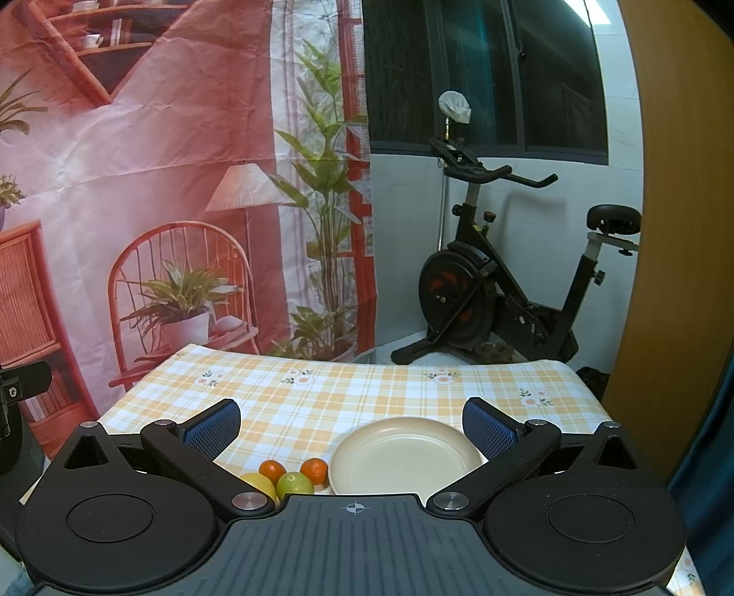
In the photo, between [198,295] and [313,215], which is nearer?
[198,295]

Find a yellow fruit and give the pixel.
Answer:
(259,486)

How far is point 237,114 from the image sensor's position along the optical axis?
0.74 metres

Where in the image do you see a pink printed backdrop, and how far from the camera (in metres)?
[138, 161], 0.613 metres

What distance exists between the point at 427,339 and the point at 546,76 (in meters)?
1.48

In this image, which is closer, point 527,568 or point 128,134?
point 527,568

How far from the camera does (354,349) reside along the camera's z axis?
1.29 meters

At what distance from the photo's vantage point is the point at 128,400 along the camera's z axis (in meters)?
0.57

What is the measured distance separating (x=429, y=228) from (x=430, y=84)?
89.5cm

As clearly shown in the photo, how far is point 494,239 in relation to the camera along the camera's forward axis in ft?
5.11

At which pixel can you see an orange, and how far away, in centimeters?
(314, 471), 39.6 centimeters

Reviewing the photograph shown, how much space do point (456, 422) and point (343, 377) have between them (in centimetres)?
23.8

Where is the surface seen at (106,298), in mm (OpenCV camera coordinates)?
(-574, -54, 650)

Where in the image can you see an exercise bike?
[505,284]

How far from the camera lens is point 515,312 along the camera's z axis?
3.564ft

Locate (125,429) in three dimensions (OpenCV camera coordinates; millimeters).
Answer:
(-400, 191, 487)

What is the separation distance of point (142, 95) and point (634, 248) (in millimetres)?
1433

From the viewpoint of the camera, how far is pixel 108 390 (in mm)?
692

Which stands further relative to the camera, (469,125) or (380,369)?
(469,125)

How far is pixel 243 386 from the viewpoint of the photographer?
0.63m

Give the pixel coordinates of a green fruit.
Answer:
(295, 484)

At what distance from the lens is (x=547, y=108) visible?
1.17 meters
